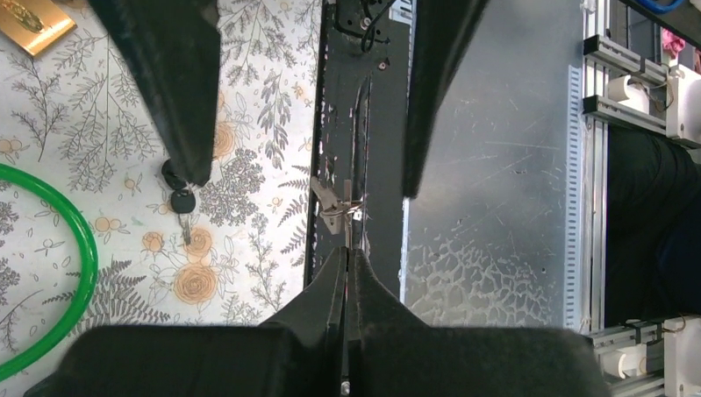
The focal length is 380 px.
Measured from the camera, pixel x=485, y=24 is 0.571 m away.
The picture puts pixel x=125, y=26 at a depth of 0.095 m.
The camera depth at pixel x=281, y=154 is 0.417 m.
